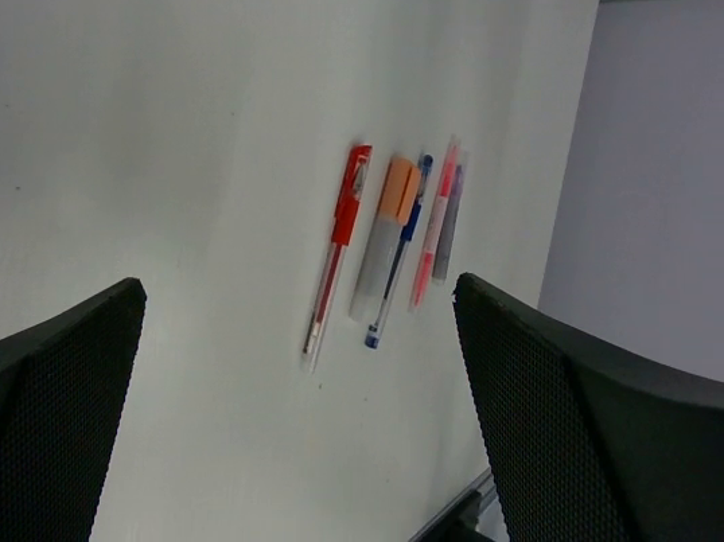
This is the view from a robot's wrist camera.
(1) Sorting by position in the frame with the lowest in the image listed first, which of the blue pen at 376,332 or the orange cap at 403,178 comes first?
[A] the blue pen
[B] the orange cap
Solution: A
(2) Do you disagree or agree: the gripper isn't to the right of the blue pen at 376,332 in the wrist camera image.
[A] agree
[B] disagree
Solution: A
